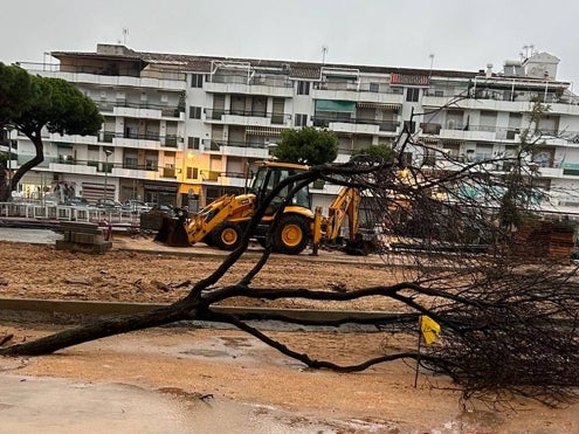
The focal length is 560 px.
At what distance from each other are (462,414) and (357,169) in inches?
106

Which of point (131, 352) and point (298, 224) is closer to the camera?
point (131, 352)

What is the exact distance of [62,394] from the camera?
16.1 feet

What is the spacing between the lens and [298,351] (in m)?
7.83

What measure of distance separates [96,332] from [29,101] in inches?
877

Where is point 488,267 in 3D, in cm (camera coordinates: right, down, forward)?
(225, 57, 644)

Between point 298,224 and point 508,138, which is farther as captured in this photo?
point 508,138

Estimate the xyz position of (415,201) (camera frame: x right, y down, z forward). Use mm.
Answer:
(1304, -157, 5831)

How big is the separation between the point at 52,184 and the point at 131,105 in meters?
10.4

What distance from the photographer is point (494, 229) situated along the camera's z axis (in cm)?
607

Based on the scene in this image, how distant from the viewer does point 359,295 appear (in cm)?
665

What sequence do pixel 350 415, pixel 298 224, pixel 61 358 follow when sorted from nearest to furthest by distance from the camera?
pixel 350 415 < pixel 61 358 < pixel 298 224

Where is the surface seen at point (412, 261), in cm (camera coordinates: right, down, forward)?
(144, 52, 661)

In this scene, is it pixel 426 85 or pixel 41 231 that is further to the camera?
pixel 426 85

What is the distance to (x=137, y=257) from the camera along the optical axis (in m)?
14.3

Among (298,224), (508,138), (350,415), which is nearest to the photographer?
(350,415)

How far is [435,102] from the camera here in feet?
160

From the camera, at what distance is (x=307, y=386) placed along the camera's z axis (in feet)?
20.0

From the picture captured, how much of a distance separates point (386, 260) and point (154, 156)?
4502 centimetres

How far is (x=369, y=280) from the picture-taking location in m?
14.1

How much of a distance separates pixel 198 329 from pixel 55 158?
151ft

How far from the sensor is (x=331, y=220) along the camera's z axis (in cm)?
1861

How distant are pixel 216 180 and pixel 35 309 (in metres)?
41.6
